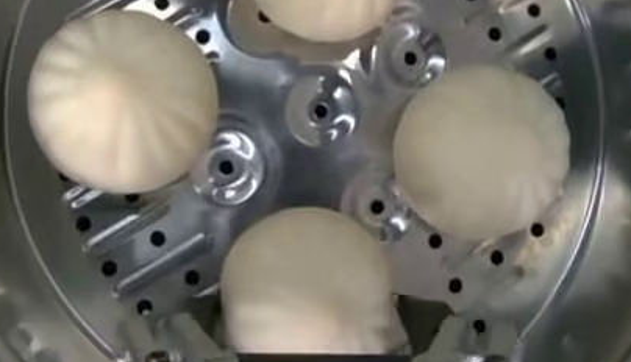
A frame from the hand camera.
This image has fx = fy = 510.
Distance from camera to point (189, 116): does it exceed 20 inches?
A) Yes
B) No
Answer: B)
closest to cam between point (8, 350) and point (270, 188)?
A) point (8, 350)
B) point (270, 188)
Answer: A)
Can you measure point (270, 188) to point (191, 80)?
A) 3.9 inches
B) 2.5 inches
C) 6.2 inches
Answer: B)
